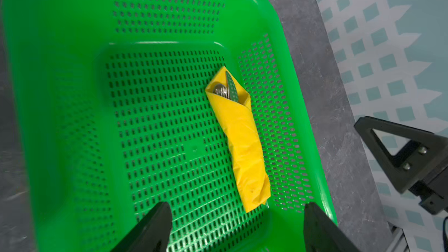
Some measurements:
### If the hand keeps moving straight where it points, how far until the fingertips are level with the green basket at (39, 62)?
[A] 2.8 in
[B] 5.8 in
A

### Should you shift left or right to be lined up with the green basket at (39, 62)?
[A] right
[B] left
B

